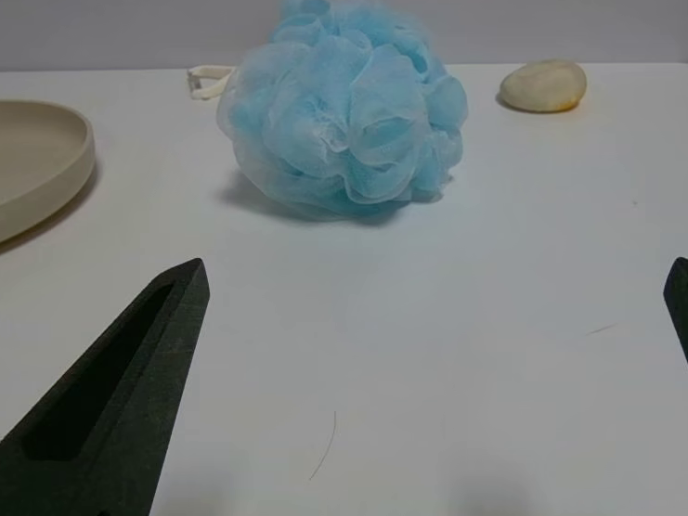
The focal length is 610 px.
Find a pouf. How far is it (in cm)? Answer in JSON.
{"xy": [346, 105], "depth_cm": 31.5}
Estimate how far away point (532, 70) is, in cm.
49.8
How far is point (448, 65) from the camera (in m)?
0.59
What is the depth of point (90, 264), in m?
0.34
